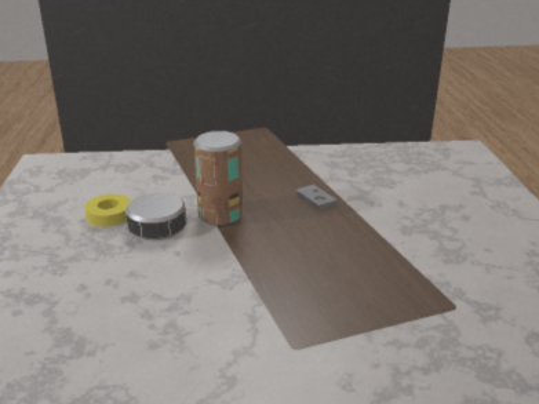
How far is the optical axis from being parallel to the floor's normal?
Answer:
62 deg
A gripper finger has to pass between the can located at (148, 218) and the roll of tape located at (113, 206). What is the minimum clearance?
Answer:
0.6 cm
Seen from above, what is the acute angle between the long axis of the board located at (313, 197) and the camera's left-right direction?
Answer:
58 deg
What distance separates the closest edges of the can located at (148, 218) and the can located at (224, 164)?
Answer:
1.9 cm
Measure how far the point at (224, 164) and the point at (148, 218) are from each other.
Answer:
12.7 cm
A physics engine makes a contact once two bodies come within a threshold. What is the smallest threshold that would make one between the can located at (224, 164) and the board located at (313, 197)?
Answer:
10.0 cm
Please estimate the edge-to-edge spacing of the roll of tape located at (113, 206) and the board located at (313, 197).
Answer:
25.4 cm
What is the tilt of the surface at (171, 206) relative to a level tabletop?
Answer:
2 deg
